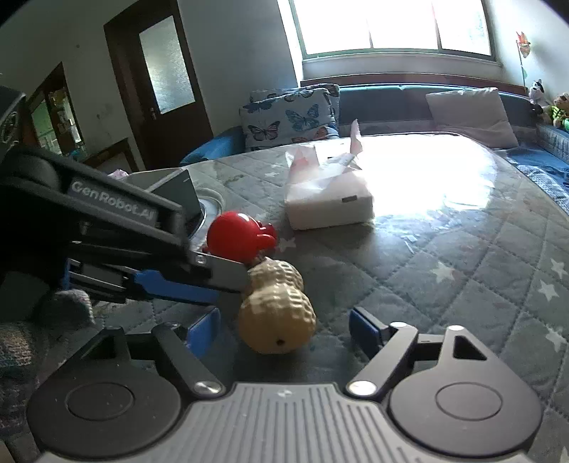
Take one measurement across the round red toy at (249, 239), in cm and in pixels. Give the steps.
Physical size ~ 5.9 cm
Endpoints: (208, 229), (274, 246)
Size in the image = sqrt((274 - 208)**2 + (246 - 229)**2) = 68 px
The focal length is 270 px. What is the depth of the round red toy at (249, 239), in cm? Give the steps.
Depth = focal length * physical size / size in the image = 270 * 5.9 / 68 = 23.4 cm
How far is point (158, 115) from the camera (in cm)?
215.9
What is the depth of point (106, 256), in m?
0.098
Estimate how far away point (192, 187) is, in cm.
35.1
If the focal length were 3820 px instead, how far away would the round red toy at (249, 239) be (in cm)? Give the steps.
Depth = focal length * physical size / size in the image = 3820 * 5.9 / 68 = 331.4 cm
